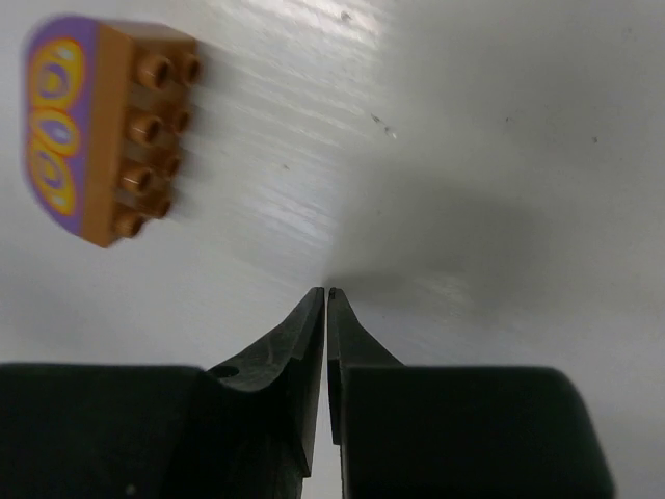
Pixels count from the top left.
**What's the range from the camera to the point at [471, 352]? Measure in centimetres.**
15.6 cm.

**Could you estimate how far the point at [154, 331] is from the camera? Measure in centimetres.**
Roughly 18.1 cm from the viewpoint.

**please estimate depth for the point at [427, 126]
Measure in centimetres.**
12.3 cm from the camera.

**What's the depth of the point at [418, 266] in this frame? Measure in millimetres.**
I'd estimate 144 mm.

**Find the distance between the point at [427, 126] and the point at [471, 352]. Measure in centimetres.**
8.7 cm

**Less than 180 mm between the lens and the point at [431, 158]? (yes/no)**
Yes

